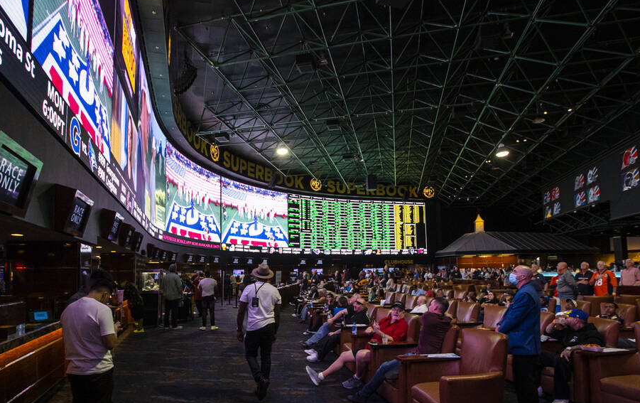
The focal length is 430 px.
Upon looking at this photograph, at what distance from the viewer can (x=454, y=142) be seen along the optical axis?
2036 cm

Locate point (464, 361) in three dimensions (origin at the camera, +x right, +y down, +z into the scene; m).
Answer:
(1.31, 1.46, 3.92)

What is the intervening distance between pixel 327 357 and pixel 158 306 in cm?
566

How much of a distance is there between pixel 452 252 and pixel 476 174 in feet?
17.5

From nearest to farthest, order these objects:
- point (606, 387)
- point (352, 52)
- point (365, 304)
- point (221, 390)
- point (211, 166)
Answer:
point (606, 387), point (221, 390), point (365, 304), point (352, 52), point (211, 166)

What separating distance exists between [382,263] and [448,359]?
2375 cm

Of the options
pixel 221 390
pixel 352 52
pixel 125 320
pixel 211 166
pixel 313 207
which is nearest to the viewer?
pixel 221 390

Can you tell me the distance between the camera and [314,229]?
25379mm

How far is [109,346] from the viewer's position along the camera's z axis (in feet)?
9.30

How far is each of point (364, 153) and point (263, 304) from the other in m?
18.0

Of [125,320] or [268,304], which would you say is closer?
[268,304]

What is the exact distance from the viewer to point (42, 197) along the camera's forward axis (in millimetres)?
4185

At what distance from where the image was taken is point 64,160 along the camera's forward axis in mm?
4548

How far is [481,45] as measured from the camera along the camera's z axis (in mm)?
10734

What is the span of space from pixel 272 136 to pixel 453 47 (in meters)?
9.78

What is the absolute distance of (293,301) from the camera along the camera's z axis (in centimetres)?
1796

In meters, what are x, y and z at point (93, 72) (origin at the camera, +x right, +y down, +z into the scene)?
(-2.94, -1.67, 5.56)

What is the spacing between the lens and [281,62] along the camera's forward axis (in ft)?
43.4

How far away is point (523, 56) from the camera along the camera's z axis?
11.9 m

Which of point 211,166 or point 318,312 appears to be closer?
point 318,312

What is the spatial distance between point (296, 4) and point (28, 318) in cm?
782

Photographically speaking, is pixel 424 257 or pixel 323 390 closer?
pixel 323 390

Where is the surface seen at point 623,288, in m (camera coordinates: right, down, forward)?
(6.56, 1.90, 9.62)
